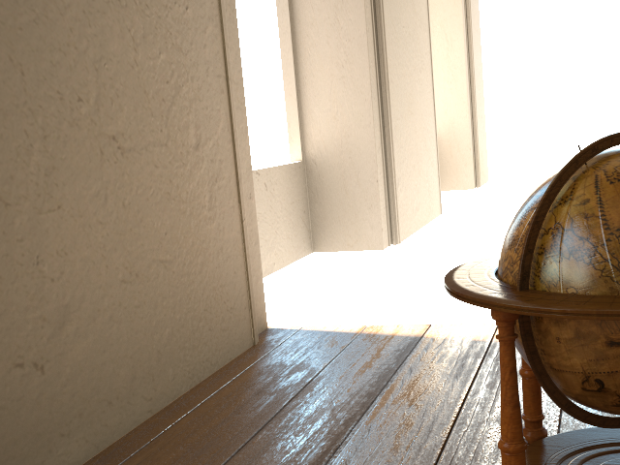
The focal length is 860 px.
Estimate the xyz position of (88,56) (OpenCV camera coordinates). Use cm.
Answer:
(-112, -89, 449)

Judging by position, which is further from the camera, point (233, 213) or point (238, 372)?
point (233, 213)

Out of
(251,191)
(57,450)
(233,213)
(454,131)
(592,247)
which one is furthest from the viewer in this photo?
(454,131)

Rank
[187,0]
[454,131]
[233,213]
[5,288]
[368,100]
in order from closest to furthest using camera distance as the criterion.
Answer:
[5,288], [187,0], [233,213], [368,100], [454,131]

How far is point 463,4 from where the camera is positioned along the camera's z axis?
17512 mm

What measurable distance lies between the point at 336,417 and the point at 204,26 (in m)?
2.77

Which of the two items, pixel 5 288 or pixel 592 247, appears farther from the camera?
pixel 5 288

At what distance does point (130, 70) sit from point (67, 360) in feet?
5.45

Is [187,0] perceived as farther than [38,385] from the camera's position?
Yes

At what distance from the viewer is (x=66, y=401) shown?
13.6ft

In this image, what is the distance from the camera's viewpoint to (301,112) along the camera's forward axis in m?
10.5

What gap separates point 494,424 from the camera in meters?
4.22

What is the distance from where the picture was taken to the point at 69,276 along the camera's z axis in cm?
423

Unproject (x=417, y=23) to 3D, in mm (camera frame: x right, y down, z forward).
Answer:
(1553, -3021, 12451)

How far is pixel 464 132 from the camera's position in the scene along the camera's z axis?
58.0ft

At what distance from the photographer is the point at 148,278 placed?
16.2 feet

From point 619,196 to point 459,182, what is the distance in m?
15.5

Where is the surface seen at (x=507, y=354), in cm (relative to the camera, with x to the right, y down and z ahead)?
(61, 38, 261)

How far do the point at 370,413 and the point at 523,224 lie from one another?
210 cm

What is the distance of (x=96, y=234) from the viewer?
4.46 metres

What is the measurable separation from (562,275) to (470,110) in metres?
15.7

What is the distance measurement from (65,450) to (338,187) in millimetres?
6710

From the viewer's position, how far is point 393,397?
4783 millimetres
